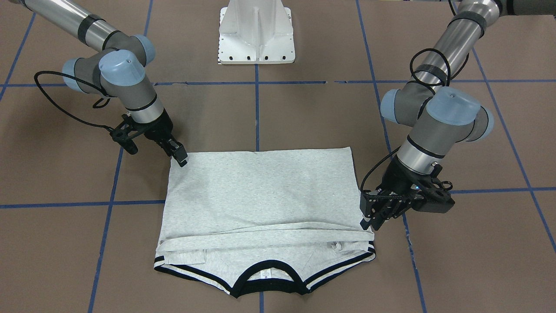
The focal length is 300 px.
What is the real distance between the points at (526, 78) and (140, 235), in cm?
135.8
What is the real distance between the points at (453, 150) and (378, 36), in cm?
49.9
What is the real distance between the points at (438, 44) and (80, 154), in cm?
99.0
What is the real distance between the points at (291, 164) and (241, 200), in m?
0.175
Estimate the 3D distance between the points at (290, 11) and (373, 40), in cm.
32.6
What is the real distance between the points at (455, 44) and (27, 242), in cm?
114.3
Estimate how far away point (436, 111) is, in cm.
51.2
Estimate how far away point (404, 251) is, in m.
0.789
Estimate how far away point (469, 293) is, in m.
0.756
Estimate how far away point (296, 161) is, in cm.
87.6
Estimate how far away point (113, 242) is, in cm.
77.4
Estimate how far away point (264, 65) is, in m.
1.029
